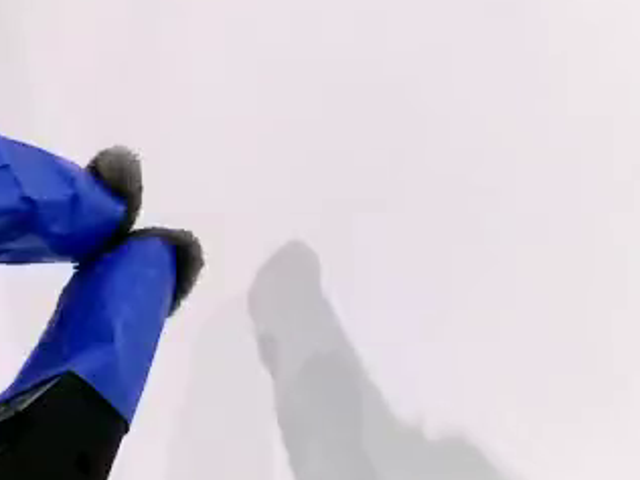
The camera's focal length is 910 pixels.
- real distance the surface at x=535, y=420 to the surface at x=574, y=381 (cm): 0.8
- the surface at x=576, y=292 to the surface at x=562, y=410 dist (cm): 1.5
- sensor-to-surface at x=576, y=292 distance (cm): 12.4
- lens-to-surface at x=574, y=381 distance (cm): 12.5
- camera depth of the surface at x=535, y=420 (cm): 12.9
- range to the surface at x=562, y=410 (cm): 12.6
